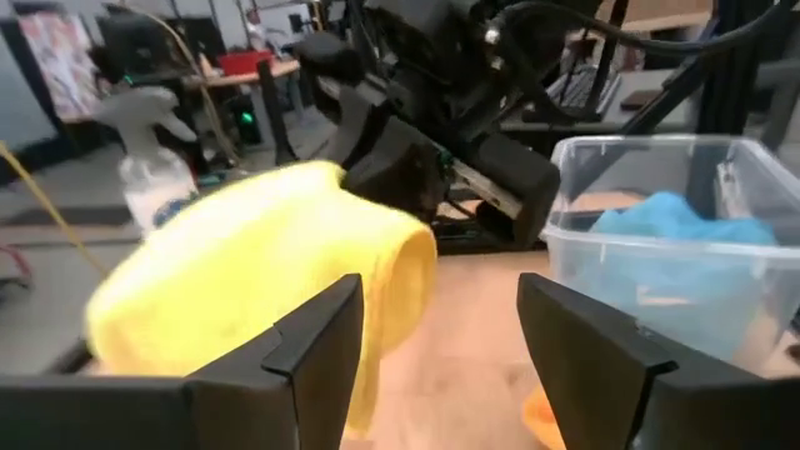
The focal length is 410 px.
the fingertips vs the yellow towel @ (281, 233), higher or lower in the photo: Lower
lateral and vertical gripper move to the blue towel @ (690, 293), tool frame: Right: 19.0 cm, down: 8.2 cm
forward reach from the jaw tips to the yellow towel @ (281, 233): 7.0 cm
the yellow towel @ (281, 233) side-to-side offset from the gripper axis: Left: 6.4 cm
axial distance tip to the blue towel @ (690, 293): 15.2 cm
